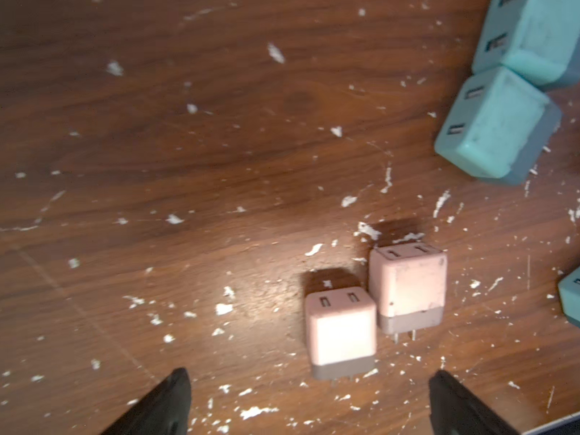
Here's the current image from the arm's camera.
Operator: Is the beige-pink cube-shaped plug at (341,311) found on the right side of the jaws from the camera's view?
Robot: Yes
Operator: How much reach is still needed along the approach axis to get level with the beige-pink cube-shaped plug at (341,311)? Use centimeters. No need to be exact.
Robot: 4 cm or so.
